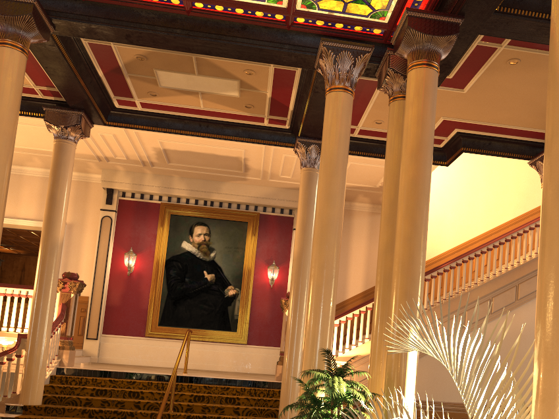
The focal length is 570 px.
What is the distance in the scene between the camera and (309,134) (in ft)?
34.0

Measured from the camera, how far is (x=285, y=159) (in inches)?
509

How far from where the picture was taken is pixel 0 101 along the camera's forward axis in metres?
7.09

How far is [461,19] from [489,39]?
1.13 metres

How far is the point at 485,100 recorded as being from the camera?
9.11 m

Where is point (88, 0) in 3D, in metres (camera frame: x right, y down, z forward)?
(-2.34, -2.48, 7.66)

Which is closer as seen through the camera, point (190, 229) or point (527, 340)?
point (527, 340)

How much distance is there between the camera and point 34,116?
35.7ft

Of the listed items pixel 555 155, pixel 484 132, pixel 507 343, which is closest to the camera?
pixel 555 155

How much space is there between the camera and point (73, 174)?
1548 cm

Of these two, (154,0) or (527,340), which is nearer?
(154,0)

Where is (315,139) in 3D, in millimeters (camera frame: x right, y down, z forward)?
(632, -1204, 10451)

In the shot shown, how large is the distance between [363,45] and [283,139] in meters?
3.84

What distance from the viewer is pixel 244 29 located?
25.4 feet

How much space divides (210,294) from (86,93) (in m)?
6.48

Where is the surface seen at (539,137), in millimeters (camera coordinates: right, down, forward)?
(4602, -1278, 10195)

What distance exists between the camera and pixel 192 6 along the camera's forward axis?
7.58m

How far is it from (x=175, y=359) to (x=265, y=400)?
4.91 metres

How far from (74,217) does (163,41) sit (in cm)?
855

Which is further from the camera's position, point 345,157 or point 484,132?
point 484,132

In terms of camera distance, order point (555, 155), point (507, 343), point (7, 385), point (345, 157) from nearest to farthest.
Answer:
point (555, 155) < point (345, 157) < point (7, 385) < point (507, 343)

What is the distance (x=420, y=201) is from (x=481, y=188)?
10.7 m

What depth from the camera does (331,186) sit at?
23.3ft
